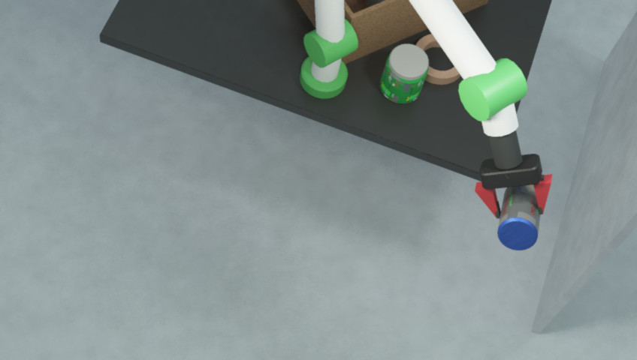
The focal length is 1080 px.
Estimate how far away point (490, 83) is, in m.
1.67
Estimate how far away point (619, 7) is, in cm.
321.6
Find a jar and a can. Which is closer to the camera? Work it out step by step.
Jar: pixel (404, 73), depth: about 214.0 cm
Can: pixel (519, 218), depth: about 175.7 cm
Depths: 175.7 < 214.0
Answer: can
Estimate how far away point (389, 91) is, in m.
2.20
